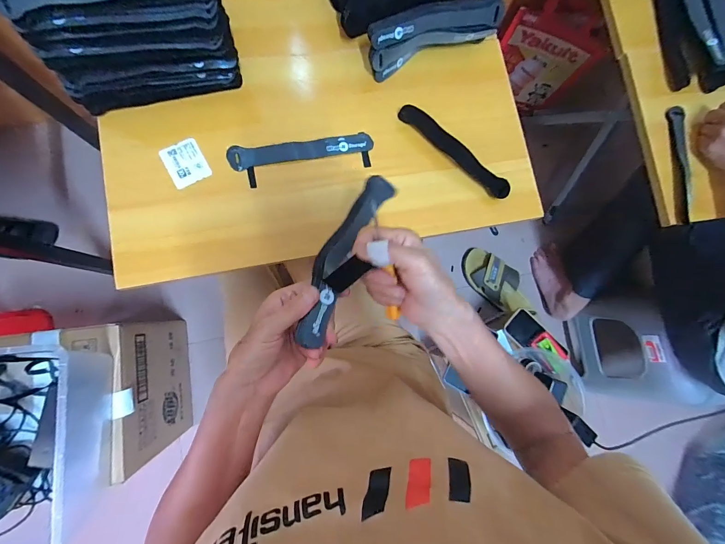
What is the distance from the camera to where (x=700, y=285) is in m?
0.600

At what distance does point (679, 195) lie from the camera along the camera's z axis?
1.644ft

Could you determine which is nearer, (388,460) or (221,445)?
(388,460)

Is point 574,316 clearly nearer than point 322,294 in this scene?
No

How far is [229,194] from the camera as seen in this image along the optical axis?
42.9cm

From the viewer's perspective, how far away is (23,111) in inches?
34.71

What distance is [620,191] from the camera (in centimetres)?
79.3

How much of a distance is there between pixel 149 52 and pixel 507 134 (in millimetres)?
487

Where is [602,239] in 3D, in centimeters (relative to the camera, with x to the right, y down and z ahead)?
(64.5, -8.8, 85.2)

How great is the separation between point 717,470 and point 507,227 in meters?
0.898

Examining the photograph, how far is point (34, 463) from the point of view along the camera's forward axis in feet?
1.681

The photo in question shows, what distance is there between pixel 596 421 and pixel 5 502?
1.340m

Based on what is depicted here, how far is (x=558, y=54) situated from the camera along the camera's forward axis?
855 millimetres

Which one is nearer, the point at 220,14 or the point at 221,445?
the point at 221,445

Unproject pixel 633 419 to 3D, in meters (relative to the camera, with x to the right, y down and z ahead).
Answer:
(0.718, 0.392, 0.843)

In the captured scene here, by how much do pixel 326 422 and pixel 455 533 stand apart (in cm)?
14.9

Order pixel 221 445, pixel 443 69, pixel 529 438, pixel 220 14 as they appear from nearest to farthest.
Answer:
1. pixel 221 445
2. pixel 529 438
3. pixel 220 14
4. pixel 443 69

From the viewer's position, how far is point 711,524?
2.854ft

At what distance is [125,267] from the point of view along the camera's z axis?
0.401 meters

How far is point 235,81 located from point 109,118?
170mm

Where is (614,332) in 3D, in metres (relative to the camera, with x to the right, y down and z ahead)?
(0.649, 0.155, 0.819)

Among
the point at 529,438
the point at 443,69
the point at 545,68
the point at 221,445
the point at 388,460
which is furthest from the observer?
the point at 545,68

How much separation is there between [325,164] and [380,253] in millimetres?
235
